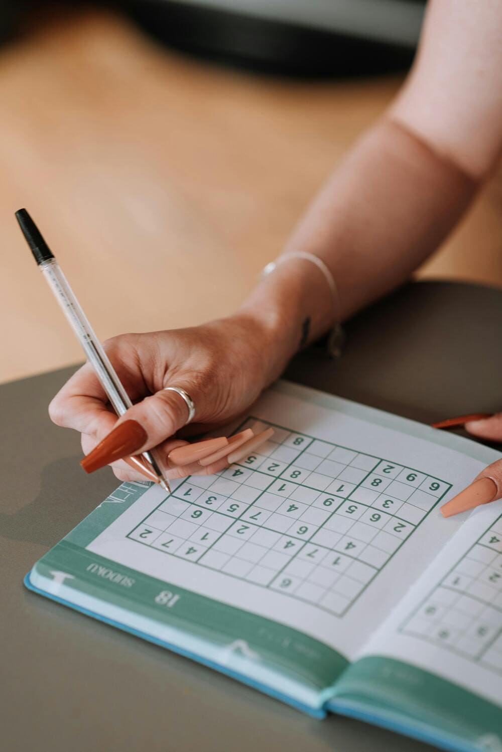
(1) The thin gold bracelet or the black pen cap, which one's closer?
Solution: the black pen cap
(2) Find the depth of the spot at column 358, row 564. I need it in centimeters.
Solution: Its depth is about 49.2 centimeters.
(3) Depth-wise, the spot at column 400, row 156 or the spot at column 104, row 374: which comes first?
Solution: Going with the spot at column 104, row 374.
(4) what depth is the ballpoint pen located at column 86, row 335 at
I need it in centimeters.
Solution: Approximately 53.2 centimeters.
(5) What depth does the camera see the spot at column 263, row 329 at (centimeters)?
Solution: That's 60.2 centimeters.
